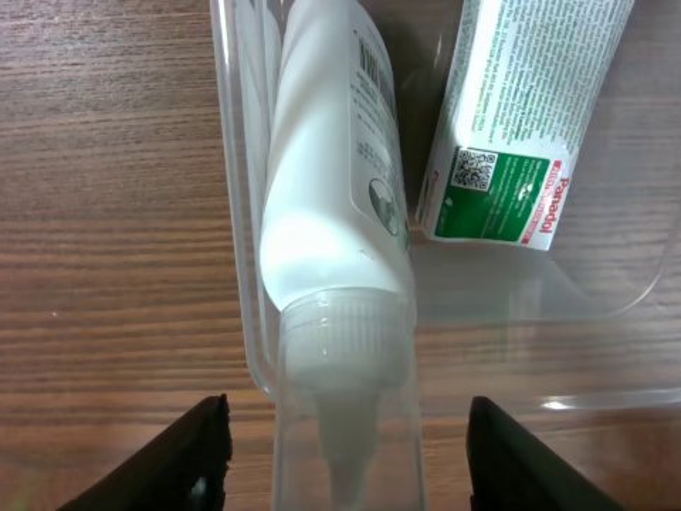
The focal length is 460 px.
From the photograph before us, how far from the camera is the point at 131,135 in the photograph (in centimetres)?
18.4

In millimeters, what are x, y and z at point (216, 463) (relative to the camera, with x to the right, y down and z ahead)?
(-23, 39, 87)

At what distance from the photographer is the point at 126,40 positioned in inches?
6.70

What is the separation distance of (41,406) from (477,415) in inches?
9.56

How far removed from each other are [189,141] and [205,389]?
0.416ft

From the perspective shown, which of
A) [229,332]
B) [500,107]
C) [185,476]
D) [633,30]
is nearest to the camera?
[185,476]

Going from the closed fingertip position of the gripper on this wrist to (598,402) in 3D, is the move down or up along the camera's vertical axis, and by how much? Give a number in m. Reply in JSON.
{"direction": "down", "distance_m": 0.048}

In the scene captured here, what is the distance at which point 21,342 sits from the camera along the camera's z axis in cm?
22.4

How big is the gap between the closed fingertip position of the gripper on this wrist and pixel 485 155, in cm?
10.1

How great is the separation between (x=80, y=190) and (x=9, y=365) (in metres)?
0.105

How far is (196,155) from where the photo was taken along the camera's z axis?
0.188 m

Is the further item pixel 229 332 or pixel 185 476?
pixel 229 332

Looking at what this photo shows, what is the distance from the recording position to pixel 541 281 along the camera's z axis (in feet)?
0.713

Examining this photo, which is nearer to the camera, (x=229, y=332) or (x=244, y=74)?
(x=244, y=74)

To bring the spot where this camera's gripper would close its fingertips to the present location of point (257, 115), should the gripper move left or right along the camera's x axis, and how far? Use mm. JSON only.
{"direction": "left", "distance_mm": 34}

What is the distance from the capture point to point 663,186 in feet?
0.651

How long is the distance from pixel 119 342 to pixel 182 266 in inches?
2.15

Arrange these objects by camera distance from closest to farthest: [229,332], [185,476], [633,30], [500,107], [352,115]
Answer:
[185,476] → [352,115] → [500,107] → [633,30] → [229,332]

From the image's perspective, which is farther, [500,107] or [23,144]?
[23,144]

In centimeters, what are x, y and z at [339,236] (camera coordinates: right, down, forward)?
(0.0, -0.4, 8.7)

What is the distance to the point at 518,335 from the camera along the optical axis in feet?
0.755

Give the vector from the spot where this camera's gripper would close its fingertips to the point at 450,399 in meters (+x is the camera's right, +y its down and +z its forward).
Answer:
(0.058, 0.044, 0.151)

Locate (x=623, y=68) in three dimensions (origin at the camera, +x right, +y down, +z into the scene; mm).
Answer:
(112, -74, 178)

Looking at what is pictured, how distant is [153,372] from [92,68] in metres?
0.142

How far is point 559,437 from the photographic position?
261 mm

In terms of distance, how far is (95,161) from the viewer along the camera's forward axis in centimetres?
18.8

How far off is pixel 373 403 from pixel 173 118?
0.145 metres
